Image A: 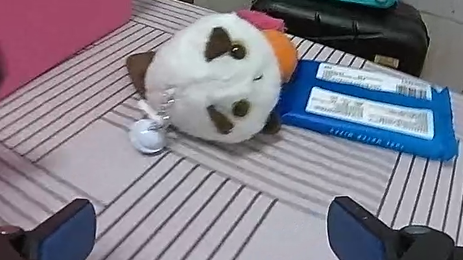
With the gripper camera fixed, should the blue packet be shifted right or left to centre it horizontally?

left

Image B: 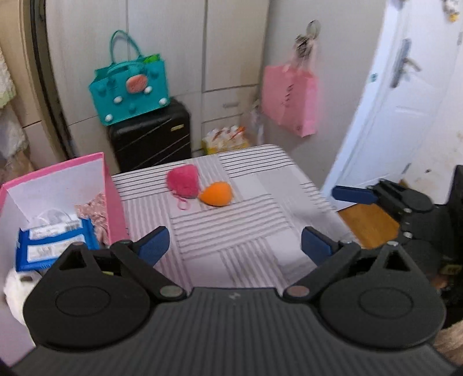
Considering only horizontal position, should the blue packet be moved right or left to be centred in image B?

right

